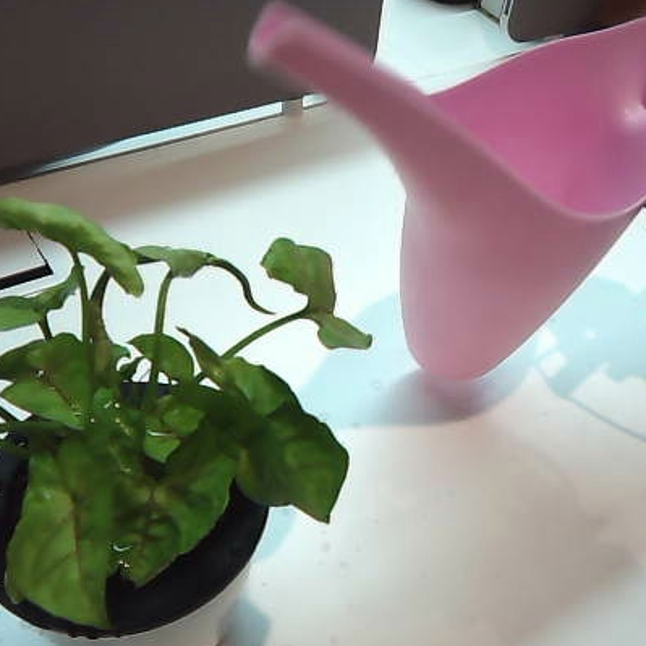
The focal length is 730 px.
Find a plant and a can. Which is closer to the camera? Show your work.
Plant: at (119, 465), depth ≈ 25.7 cm
Can: at (522, 206), depth ≈ 37.0 cm
Compare the depths: 25.7 < 37.0
Answer: plant
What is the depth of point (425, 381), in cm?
57.7
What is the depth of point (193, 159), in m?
0.749
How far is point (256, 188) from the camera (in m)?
0.727
